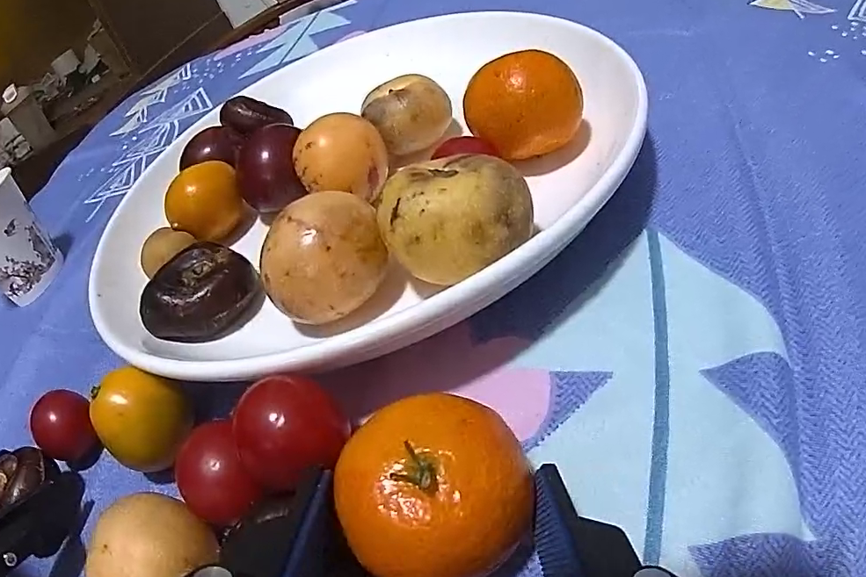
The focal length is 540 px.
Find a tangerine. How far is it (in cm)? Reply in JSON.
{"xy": [433, 486], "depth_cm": 10.2}
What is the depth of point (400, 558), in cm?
10.3
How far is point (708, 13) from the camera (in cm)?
27.5
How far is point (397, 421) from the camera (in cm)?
11.2
